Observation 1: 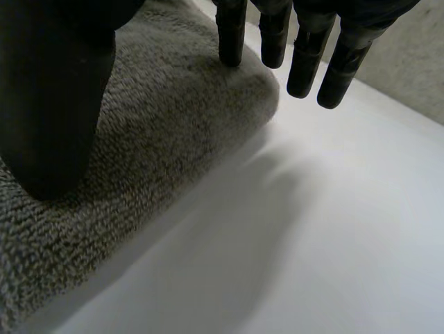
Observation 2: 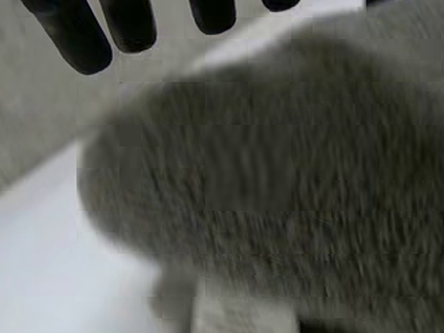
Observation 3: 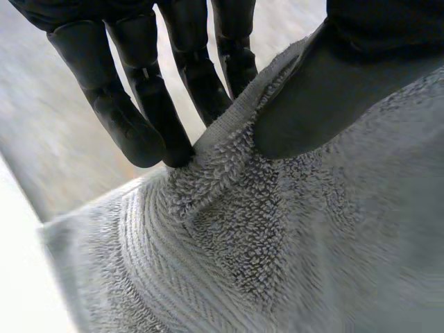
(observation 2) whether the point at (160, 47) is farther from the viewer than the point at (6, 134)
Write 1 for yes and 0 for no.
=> 1
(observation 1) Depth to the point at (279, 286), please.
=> 208 mm
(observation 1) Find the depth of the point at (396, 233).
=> 262 mm
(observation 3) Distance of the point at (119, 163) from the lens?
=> 585 mm
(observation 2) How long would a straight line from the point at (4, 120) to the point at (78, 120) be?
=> 81 mm
